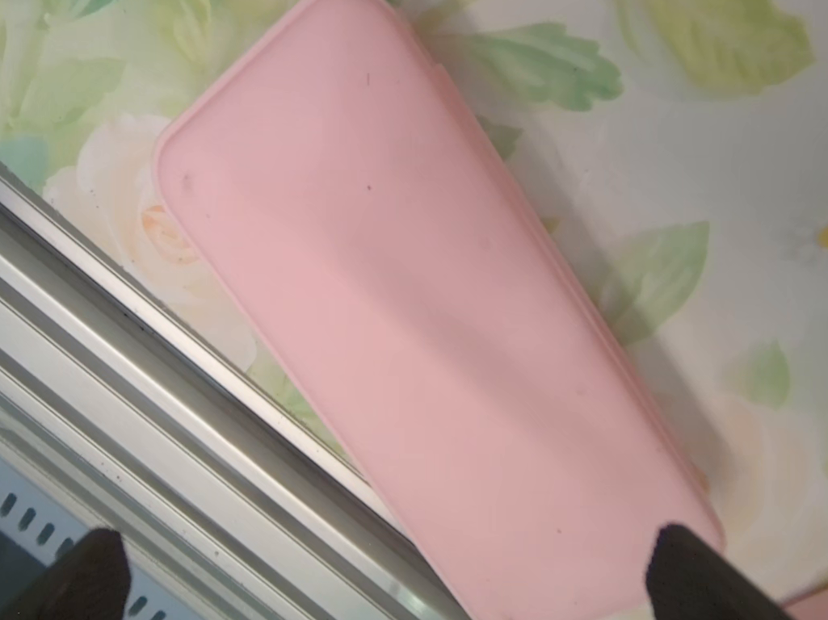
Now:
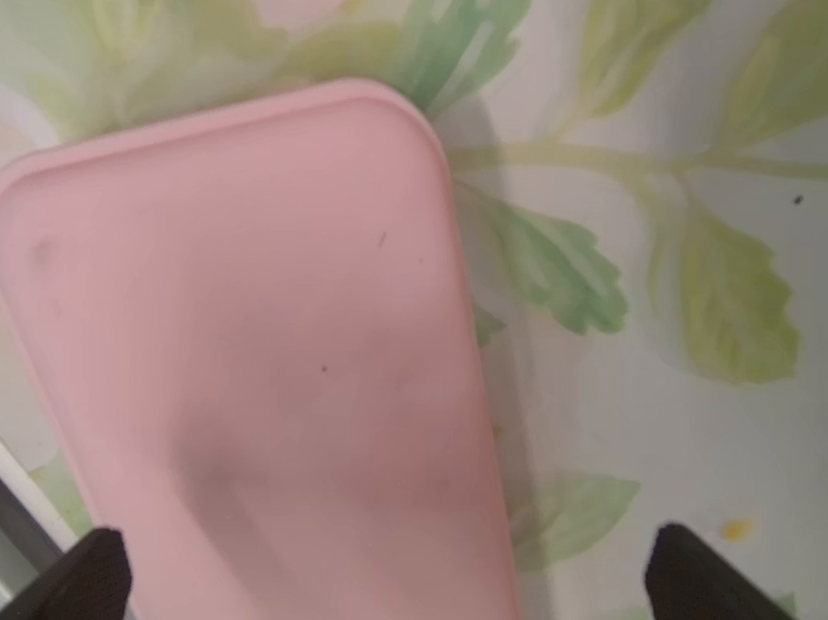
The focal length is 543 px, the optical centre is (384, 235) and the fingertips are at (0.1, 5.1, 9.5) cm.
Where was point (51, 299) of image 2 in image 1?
[201, 209]
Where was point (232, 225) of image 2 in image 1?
[279, 116]
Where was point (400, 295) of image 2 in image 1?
[395, 112]
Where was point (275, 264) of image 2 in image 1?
[313, 129]
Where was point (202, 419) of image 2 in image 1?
[313, 253]
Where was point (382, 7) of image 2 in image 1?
out of view
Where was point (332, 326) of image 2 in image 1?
[362, 154]
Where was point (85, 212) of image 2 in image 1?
[199, 146]
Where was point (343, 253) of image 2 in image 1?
[349, 100]
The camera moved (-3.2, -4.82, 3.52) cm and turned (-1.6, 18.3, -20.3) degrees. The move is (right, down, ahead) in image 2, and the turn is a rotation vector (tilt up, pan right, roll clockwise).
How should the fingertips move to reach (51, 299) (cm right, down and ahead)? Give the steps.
Same point in image 1: (201, 209)
Lens distortion: small
With the camera's turn undone = (201, 209) rotated by (1.6, -18.3, 20.3) degrees = (8, 80)
Parallax in y = 80 - 299 = -219 px
Pixels from centre = 80 - 235 = -155 px
Depth = (focal length * move down - pixels from centre * move ahead) / parallax = (543 * (-4.82) - (-155) * 3.52) / (-219) = (-2617.26 - (-545.6)) / (-219) = -2071.66 / (-219) = 9.5 cm
Right of the camera = (x - centre x) * depth / focal length = (51 - 384) * 9.5 / 543 = -5.8 cm
Down from the camera = (y - centre y) * depth / focal length = (299 - 235) * 9.5 / 543 = 1.1 cm
From the fingertips = (right, down, depth) - fingertips = (-5.8, 1.1, 9.5) - (0.1, 5.1, 9.5) = (-5.9, -4.0, 0.0) cm
Is that point where the fingertips would close? no
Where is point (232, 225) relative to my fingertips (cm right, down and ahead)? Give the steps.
Same point in image 1: (279, 116)
Lens distortion: small
With the camera's turn undone = (279, 116) rotated by (1.6, -18.3, 20.3) degrees = (142, 21)
Parallax in y = 21 - 225 = -204 px
Pixels from centre = 21 - 235 = -214 px
Depth = (focal length * move down - pixels from centre * move ahead) / parallax = (543 * (-4.82) - (-214) * 3.52) / (-204) = (-2617.26 - (-753.28)) / (-204) = -1863.98 / (-204) = 9.1 cm
Right of the camera = (x - centre x) * depth / focal length = (232 - 384) * 9.1 / 543 = -2.5 cm
Down from the camera = (y - centre y) * depth / focal length = (225 - 235) * 9.1 / 543 = -0.2 cm
From the fingertips = (right, down, depth) - fingertips = (-2.5, -0.2, 9.1) - (0.1, 5.1, 9.5) = (-2.6, -5.3, -0.4) cm
Is that point where the fingertips would close? no
